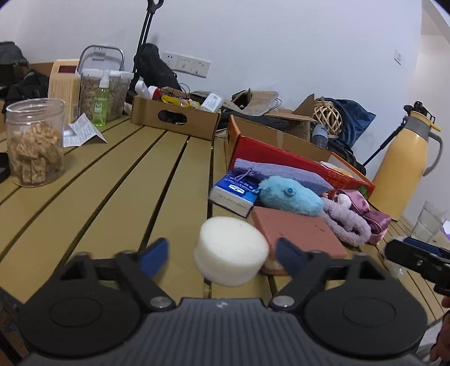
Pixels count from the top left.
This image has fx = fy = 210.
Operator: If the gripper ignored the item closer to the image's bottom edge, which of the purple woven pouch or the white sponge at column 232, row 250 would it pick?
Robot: The purple woven pouch
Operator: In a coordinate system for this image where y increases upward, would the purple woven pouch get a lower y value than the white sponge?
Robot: No
